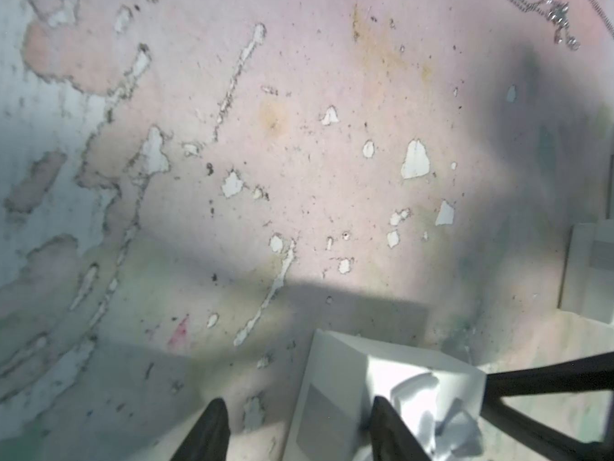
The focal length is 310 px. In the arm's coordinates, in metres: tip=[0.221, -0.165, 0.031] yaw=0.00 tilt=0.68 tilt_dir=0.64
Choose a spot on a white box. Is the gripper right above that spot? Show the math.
White box: pixel (354, 371)
Going straight down, the gripper lands at: (270, 373)
Gap right in the image ~ 0.019 m
Gap up in the image ~ 0.006 m
Image right, in the arm's axes = (cos(yaw), sin(yaw)) = (cos(0.00), sin(0.00)) = (1.000, 0.000)
Image up, in the arm's axes = (-sin(yaw), cos(yaw)) = (0.000, 1.000)
Move = gap right * image right + gap up * image up = 0.019 * (1.000, 0.000) + 0.006 * (0.000, 1.000) = (0.019, 0.006) m
New position = tip + move = (0.221, -0.165) + (0.019, 0.006) = (0.240, -0.159) m
Length of the move = sqrt(0.019**2 + 0.006**2) = 0.01992 m
Lined up (within 0.02 m)? 0.01992 < 0.02, so yes
